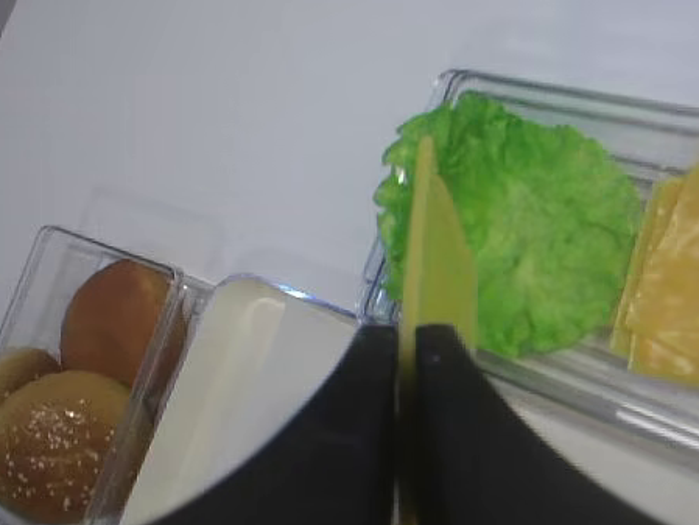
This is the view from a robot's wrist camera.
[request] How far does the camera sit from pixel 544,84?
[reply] 40.0 centimeters, roughly.
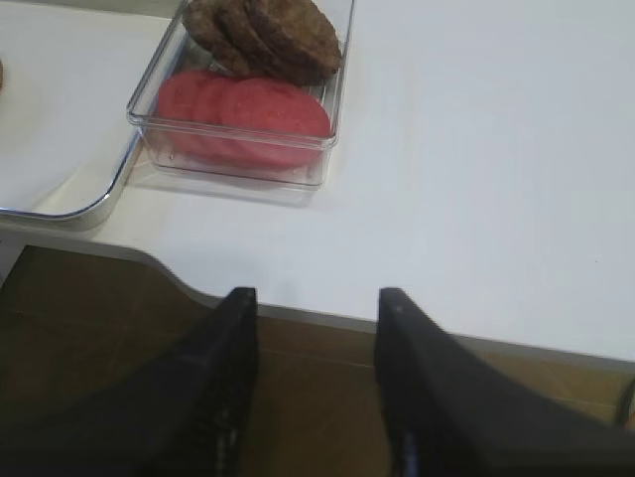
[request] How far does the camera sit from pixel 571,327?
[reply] 29.2 centimeters, roughly.
